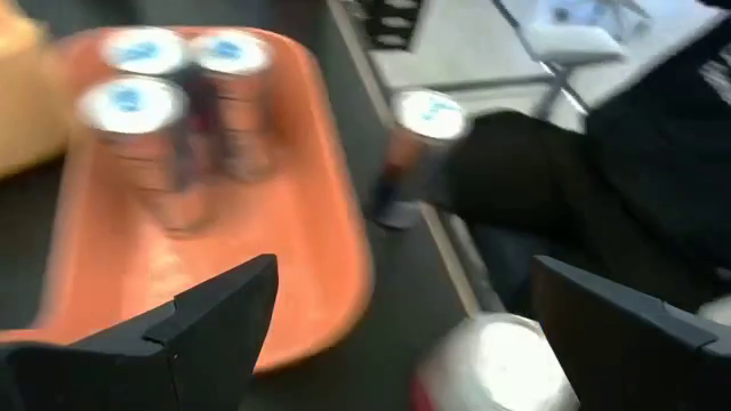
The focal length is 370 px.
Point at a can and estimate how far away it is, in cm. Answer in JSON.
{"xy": [133, 107], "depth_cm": 22.9}
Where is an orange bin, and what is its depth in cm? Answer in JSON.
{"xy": [120, 267], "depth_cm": 29.4}
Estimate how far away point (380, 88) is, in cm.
49.2
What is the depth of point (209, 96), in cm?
28.2
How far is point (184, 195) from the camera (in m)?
0.29
